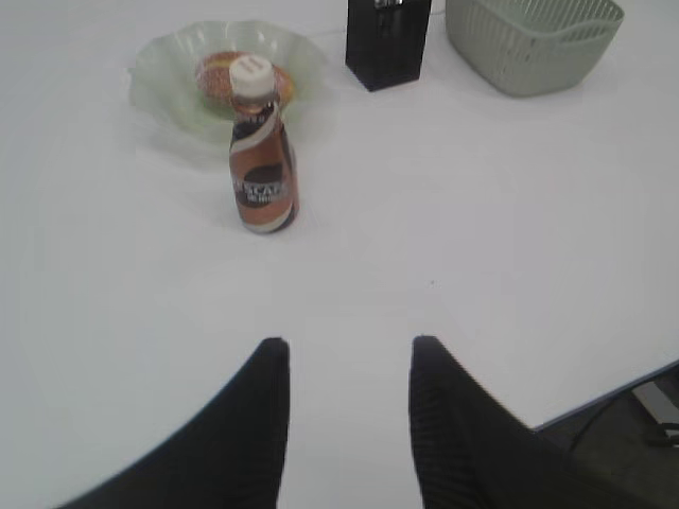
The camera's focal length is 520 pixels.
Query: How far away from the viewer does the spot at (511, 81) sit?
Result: The depth is 62.6 cm.
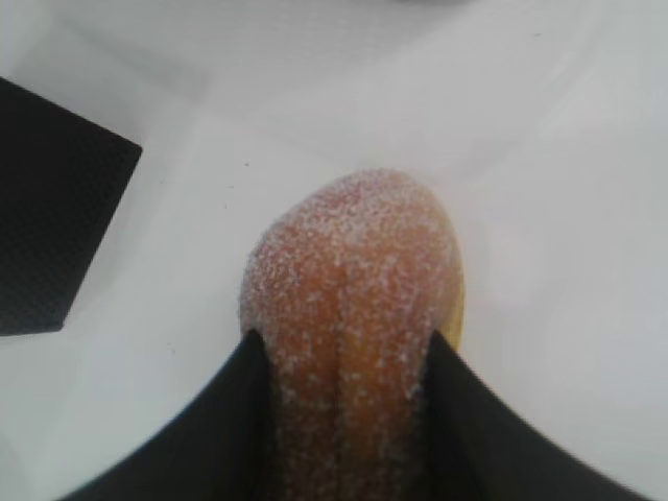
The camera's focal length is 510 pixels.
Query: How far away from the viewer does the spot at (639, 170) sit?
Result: The depth is 14.4 cm.
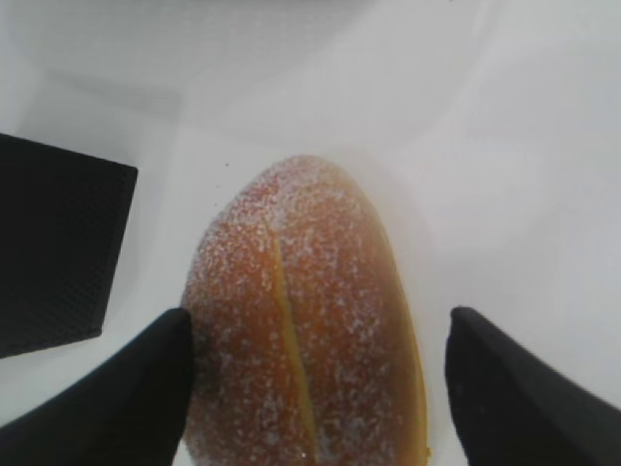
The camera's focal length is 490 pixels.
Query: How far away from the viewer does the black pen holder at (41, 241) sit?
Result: The depth is 17.1 cm.
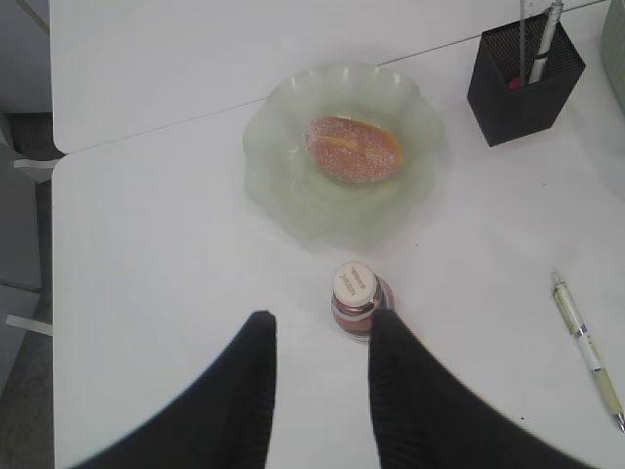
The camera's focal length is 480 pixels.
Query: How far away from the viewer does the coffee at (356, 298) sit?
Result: The depth is 34.8 cm.
